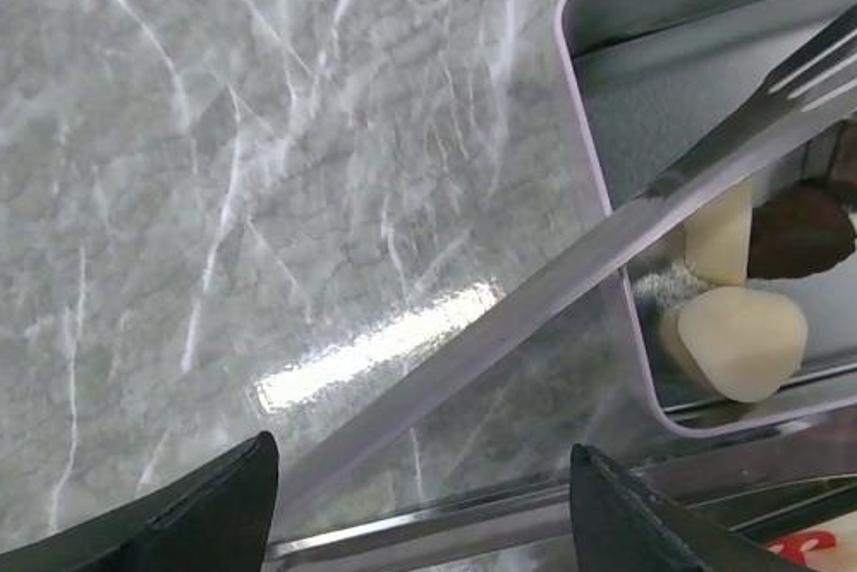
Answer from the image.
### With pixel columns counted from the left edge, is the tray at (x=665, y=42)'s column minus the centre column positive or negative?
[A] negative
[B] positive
[B]

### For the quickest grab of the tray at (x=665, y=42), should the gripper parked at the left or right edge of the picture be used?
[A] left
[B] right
[B]

